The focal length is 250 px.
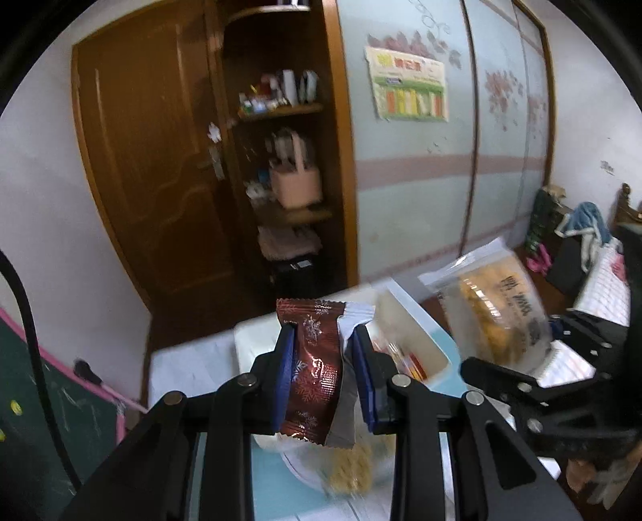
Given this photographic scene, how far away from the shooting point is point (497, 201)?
1.273 meters

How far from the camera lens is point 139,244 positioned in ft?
4.061

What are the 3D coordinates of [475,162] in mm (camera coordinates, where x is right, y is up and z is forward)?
(839, 583, 1031)

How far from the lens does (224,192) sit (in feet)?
4.272

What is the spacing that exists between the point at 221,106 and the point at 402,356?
1.364 m

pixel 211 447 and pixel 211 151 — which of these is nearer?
pixel 211 447

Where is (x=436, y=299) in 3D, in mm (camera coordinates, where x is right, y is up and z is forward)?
(765, -181, 1474)

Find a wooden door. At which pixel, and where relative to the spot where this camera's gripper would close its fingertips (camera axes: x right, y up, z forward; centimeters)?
(152, 168), offset (-92.4, 60.6, 92.7)

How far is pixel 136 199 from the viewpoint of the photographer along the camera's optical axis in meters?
1.100

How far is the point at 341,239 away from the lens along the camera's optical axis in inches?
39.76

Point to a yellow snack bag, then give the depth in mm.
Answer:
[353, 469], 267 mm

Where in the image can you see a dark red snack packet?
(315, 368)

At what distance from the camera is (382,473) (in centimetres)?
27.4

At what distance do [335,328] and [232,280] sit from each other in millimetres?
1609

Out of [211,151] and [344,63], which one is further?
[211,151]

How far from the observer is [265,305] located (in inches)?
61.65

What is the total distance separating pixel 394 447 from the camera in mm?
286

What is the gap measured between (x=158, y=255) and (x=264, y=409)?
161.8 cm

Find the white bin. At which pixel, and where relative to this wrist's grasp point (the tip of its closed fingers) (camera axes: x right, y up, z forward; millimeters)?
(413, 325), offset (172, -63, 288)

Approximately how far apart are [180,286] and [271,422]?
5.610 feet

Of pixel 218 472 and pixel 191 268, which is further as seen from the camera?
pixel 191 268
